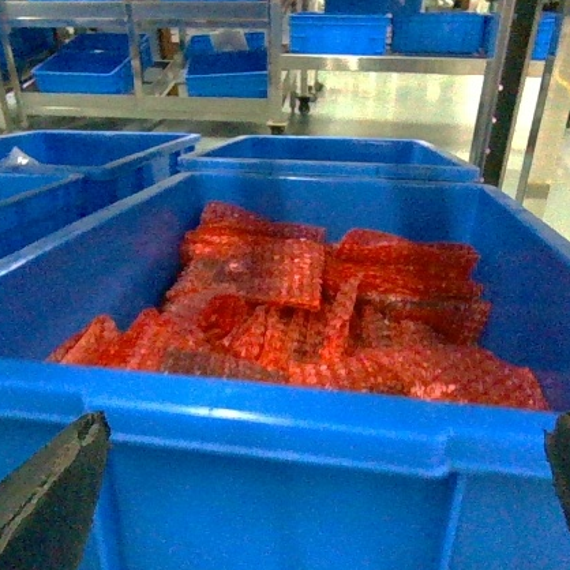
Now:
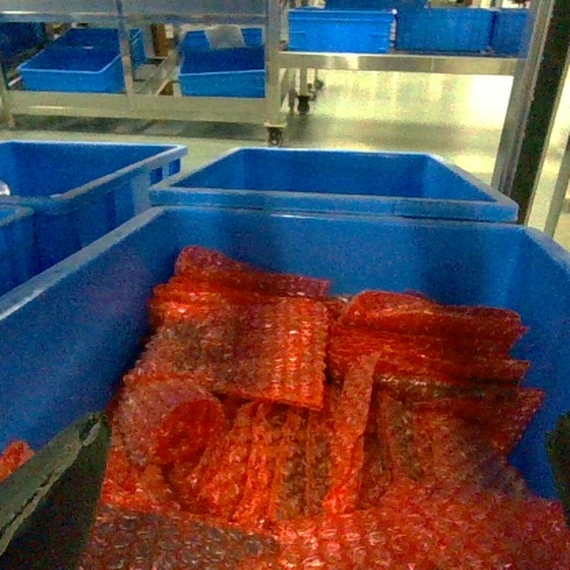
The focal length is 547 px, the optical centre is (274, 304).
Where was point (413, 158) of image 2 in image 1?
[402, 144]
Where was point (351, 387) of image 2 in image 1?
[341, 296]
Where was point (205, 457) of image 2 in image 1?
[233, 331]
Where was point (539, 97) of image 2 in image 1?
[505, 88]
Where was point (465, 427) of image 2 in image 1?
[431, 331]
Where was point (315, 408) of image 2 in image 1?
[314, 309]
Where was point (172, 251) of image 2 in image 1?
[198, 207]
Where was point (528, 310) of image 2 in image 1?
[482, 244]
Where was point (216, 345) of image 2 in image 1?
[236, 271]
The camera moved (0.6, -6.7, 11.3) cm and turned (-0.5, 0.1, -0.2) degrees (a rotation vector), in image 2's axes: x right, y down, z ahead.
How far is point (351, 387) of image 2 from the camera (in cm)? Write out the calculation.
In image 1: (341, 296)
Lens distortion: small
Corrected for the turn = (341, 296) rotated by (0.5, -0.1, 0.2) degrees = (340, 291)
Disparity in y = 291 - 387 = -96 px
Pixels from centre = 291 - 304 = -13 px
Depth = (focal length · move down - pixels from centre · move ahead) / disparity = (547 · (-6.7) - (-13) · 11.3) / (-96) = (-3664.9 - (-146.9)) / (-96) = -3518 / (-96) = 36.6 cm
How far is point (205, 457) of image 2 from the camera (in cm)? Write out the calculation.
In image 1: (233, 331)
Lens distortion: small
Corrected for the turn = (233, 331) rotated by (0.5, -0.1, 0.2) degrees = (232, 326)
Disparity in y = 326 - 457 = -131 px
Pixels from centre = 326 - 304 = 22 px
Depth = (focal length · move down - pixels from centre · move ahead) / disparity = (547 · (-6.7) - 22 · 11.3) / (-131) = (-3664.9 - 248.6) / (-131) = -3913.5 / (-131) = 29.9 cm
